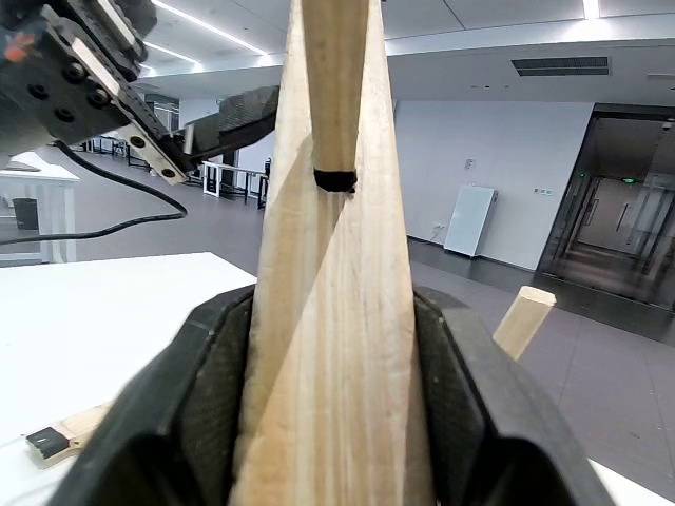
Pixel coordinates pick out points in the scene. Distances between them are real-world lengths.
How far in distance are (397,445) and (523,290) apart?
187 millimetres

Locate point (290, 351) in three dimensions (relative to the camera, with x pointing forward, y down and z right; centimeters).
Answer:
(7.9, 2.0, -1.1)

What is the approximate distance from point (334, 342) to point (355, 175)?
49 millimetres

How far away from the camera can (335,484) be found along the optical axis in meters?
0.069

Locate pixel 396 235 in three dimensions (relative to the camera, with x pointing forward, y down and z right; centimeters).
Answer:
(9.2, -1.1, 1.7)

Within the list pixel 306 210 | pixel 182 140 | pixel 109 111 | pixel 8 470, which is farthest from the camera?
pixel 8 470

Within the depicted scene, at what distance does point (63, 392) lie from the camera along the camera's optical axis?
0.353 m

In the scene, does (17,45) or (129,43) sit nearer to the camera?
(17,45)

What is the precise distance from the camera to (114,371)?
0.400m

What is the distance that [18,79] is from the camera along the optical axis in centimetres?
10.1

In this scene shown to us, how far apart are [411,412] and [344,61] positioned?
7.7 centimetres

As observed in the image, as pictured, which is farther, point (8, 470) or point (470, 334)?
point (8, 470)

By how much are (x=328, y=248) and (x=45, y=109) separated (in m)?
0.115

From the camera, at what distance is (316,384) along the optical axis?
2.96 inches

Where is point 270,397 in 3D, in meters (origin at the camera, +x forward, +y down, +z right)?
(0.074, 0.029, -0.015)

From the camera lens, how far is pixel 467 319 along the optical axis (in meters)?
0.072

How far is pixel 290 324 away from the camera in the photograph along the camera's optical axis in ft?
0.267

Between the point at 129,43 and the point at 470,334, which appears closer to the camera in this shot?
the point at 470,334

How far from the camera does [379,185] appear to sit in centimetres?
9.8

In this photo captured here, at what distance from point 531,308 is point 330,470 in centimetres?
18.3

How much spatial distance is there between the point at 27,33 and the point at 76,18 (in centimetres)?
2.5

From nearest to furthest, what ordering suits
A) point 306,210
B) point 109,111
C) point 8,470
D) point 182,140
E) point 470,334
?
point 470,334
point 306,210
point 109,111
point 182,140
point 8,470

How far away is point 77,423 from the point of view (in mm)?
300
